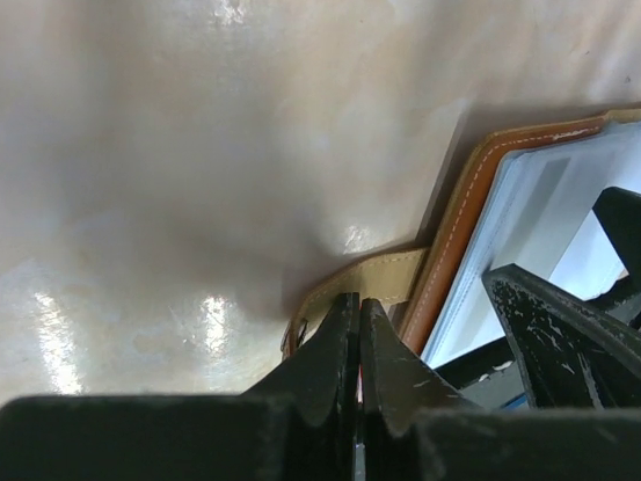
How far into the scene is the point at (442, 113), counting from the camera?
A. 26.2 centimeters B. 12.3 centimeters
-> B
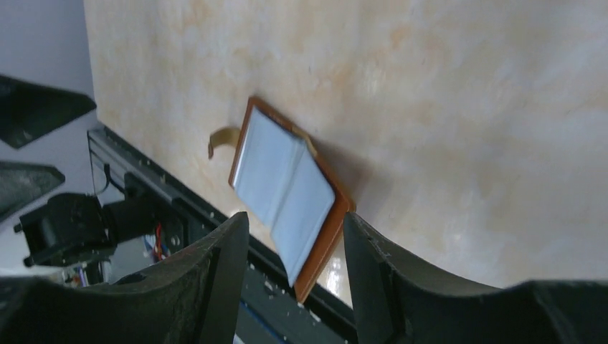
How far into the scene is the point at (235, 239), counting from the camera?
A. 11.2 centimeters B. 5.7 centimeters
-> A
